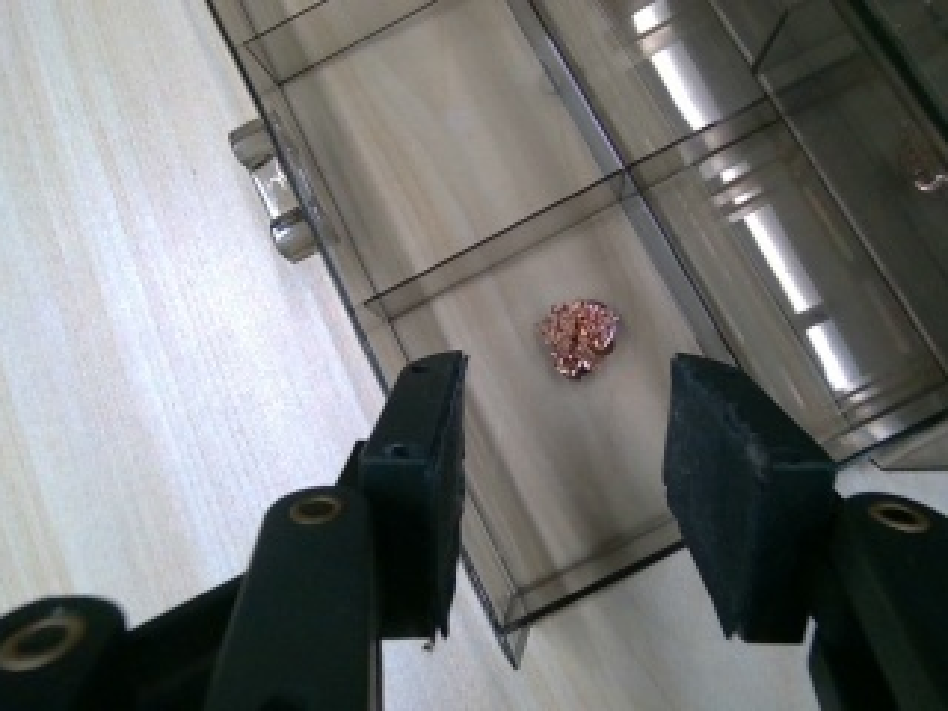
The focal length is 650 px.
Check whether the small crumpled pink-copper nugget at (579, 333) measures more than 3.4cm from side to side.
No.
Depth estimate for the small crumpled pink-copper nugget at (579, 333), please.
Roughly 15.0cm.
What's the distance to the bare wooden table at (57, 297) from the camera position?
Roughly 16.6cm.
